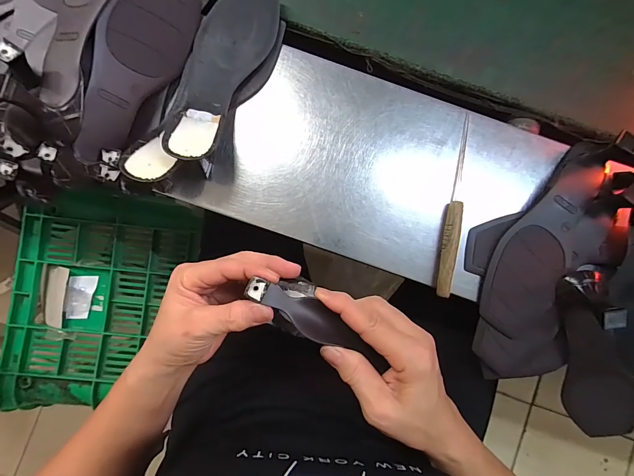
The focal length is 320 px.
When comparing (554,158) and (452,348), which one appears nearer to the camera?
(554,158)

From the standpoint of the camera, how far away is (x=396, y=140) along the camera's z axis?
35.1cm

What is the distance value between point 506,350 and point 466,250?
0.373 feet

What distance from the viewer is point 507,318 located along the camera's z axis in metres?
0.331

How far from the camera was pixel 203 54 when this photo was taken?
0.345 metres

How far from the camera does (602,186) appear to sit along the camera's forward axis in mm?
338

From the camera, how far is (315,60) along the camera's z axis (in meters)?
0.359

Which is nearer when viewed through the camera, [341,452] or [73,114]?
[341,452]

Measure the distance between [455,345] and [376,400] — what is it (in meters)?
0.299

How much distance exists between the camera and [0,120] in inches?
11.32

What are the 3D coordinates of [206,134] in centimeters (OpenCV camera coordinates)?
(-10.5, -9.8, 31.1)

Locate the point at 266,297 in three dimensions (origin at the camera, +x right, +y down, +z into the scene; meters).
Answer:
(-0.037, 0.044, 0.235)

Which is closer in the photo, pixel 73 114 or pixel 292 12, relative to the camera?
pixel 73 114

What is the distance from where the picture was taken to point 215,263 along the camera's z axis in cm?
26.0

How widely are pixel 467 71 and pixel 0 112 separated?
46.7 cm

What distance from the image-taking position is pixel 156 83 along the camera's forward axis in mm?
330

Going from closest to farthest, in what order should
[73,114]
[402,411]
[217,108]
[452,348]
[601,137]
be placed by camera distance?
[402,411] < [73,114] < [217,108] < [601,137] < [452,348]

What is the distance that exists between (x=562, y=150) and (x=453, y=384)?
0.348 meters

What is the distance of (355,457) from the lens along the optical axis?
23.2cm

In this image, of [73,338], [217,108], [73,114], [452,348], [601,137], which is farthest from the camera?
[73,338]

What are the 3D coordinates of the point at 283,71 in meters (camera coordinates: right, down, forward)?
(-0.036, -0.182, 0.356)

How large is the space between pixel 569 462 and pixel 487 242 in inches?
50.38

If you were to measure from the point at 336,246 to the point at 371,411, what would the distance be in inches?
6.46
